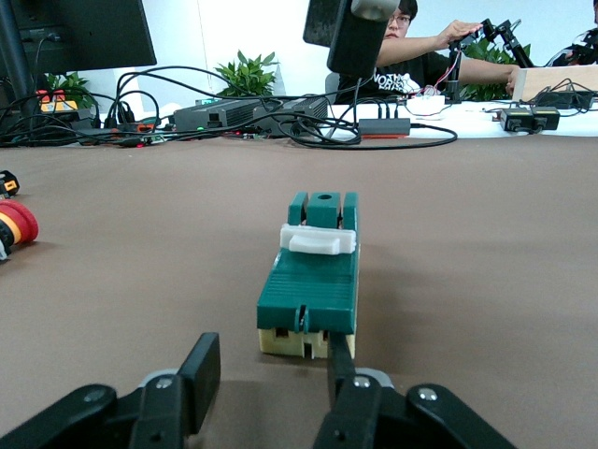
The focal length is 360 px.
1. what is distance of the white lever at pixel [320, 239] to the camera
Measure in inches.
roughly 7 in
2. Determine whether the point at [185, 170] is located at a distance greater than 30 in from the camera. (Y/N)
N
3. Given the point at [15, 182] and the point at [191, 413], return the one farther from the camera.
the point at [15, 182]
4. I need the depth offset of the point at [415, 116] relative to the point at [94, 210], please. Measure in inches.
roughly 21 in
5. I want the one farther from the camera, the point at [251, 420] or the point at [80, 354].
the point at [80, 354]
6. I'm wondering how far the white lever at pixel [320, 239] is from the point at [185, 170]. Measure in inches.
roughly 15 in
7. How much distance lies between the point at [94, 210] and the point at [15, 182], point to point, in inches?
roughly 6 in
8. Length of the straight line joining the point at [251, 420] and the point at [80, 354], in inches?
roughly 4 in
